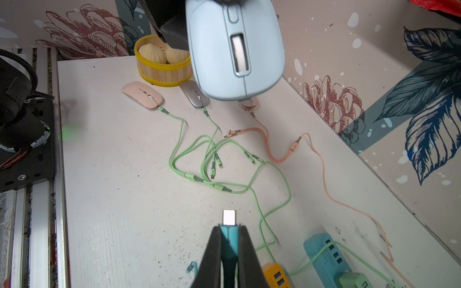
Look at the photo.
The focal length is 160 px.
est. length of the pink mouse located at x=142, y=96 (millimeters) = 112
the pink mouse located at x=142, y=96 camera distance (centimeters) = 43
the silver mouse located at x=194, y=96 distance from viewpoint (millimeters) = 464
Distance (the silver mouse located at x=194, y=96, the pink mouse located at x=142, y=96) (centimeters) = 14
